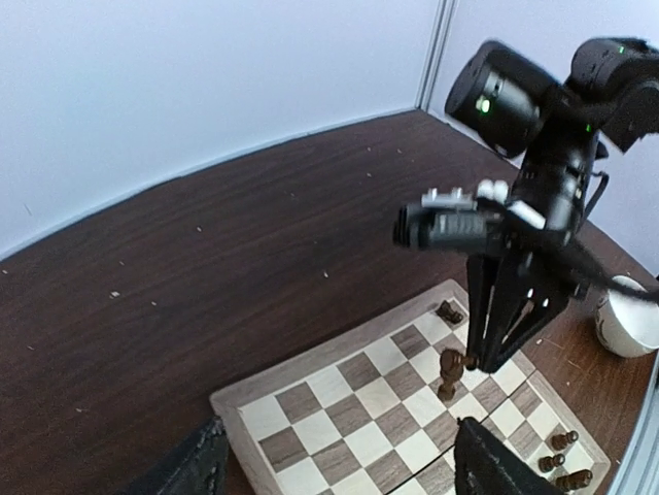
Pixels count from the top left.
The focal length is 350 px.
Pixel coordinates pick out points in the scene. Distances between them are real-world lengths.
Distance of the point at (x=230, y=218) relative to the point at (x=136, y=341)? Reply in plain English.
The distance of the point at (x=136, y=341) from the point at (x=230, y=218) is about 208 millimetres.

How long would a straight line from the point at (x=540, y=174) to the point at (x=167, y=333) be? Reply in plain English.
The point at (x=540, y=174) and the point at (x=167, y=333) sit about 366 millimetres from each other.

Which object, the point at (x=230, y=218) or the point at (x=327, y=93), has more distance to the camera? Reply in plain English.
In this photo, of the point at (x=230, y=218) and the point at (x=327, y=93), the more distant one is the point at (x=327, y=93).

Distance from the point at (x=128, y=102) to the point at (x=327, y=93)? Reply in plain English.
The segment joining the point at (x=327, y=93) and the point at (x=128, y=102) has a length of 377 millimetres.

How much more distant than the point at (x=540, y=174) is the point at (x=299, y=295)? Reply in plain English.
The point at (x=299, y=295) sits deeper in the scene than the point at (x=540, y=174), by 164 millimetres.

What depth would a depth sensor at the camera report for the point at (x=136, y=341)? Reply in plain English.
Seen from the camera, the point at (x=136, y=341) lies at a depth of 311 millimetres.

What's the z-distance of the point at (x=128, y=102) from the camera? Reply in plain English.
The depth of the point at (x=128, y=102) is 396 millimetres.

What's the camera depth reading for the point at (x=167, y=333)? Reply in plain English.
The z-distance from the camera to the point at (x=167, y=333) is 324 millimetres.

